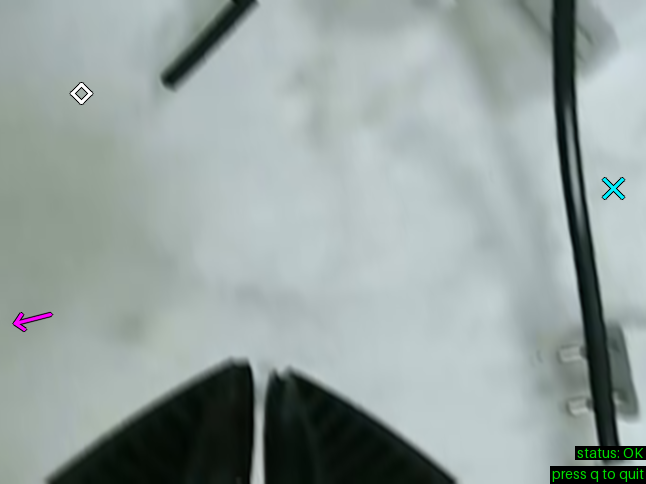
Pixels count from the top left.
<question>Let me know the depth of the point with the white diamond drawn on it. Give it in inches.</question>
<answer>8.8 inches</answer>
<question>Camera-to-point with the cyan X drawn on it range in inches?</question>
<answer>8.9 inches</answer>
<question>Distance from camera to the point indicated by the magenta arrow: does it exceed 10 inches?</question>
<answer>Nope</answer>
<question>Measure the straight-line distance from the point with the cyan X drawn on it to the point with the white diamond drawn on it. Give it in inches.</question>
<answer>5.5 inches</answer>
